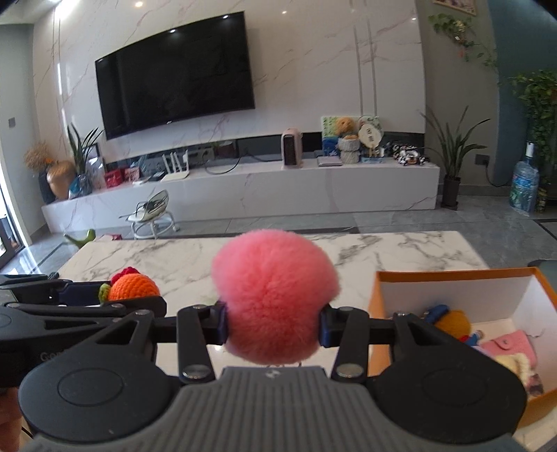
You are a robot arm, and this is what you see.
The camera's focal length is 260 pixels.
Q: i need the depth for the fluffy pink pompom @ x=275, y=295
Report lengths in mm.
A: ~103 mm.
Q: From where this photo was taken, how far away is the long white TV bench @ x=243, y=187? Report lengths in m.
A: ~1.614 m.
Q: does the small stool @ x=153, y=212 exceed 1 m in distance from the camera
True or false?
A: True.
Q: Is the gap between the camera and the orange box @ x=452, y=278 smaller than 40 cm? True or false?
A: True.
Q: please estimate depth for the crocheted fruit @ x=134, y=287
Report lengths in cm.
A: ~14.7 cm.
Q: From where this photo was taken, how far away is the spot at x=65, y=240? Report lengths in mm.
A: ~1837 mm.
